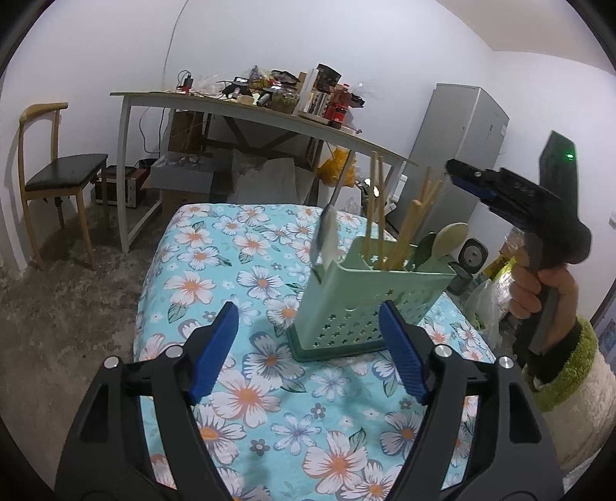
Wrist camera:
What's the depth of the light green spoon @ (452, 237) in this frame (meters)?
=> 0.269
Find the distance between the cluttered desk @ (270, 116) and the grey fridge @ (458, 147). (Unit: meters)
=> 1.667
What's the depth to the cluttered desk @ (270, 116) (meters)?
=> 0.697
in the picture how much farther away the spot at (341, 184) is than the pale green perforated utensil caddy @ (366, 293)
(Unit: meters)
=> 1.227
